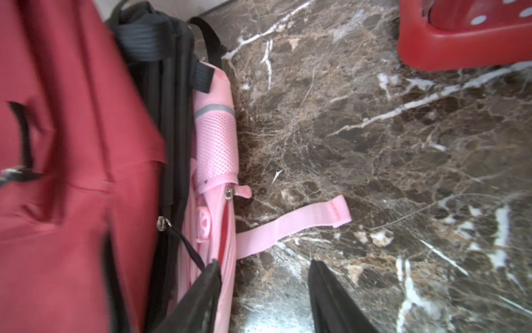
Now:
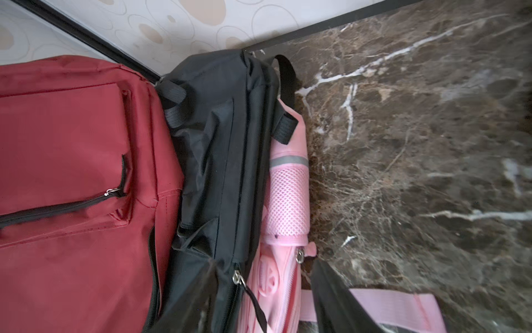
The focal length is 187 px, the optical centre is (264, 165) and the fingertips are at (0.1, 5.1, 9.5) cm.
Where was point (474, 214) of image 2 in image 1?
[364, 121]
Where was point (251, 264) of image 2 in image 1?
[183, 215]
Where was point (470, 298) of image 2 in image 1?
[368, 188]
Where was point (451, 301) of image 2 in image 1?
[355, 196]
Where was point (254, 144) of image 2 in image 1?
[170, 92]
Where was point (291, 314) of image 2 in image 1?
[225, 248]
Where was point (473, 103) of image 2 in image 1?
[355, 37]
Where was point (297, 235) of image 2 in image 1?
[224, 173]
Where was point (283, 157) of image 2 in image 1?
[206, 106]
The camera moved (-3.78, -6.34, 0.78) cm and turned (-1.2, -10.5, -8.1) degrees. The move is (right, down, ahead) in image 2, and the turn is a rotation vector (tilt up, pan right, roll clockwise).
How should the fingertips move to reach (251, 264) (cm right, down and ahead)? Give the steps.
Match in image 1: (183, 215)
Lens distortion: small
With the camera's turn undone = (183, 215) rotated by (1.2, 10.5, 8.1) degrees = (216, 199)
Parallax in y = 199 − 264 = -65 px
Pixels from centre = 199 − 165 = 34 px
Depth = (focal length × move down − pixels from centre × move ahead) / parallax = (187 × (-6.34) − 34 × 0.78) / (-65) = (-1185.58 − 26.52) / (-65) = -1212.1 / (-65) = 18.6 cm
Right of the camera ≈ -1.3 cm
Down from the camera ≈ 9.2 cm
From the fingertips = (right, down, depth) − fingertips = (-1.3, 9.2, 18.6) − (0.1, 5.1, 9.5) = (-1.4, 4.1, 9.1) cm
Between the fingers? no
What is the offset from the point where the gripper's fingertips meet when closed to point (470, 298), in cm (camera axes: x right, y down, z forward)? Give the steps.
Match in image 1: (368, 188)
Lens distortion: small
With the camera's turn undone = (368, 188) rotated by (1.2, 10.5, 8.1) degrees = (413, 206)
Parallax in y = 206 − 298 = -92 px
Pixels from centre = 206 − 165 = 41 px
Depth = (focal length × move down − pixels from centre × move ahead) / parallax = (187 × (-6.34) − 41 × 0.78) / (-92) = (-1185.58 − 31.98) / (-92) = -1217.56 / (-92) = 13.2 cm
Right of the camera ≈ 14.7 cm
Down from the camera ≈ 8.8 cm
From the fingertips = (right, down, depth) − fingertips = (14.7, 8.8, 13.2) − (0.1, 5.1, 9.5) = (14.6, 3.7, 3.7) cm
Between the fingers? no
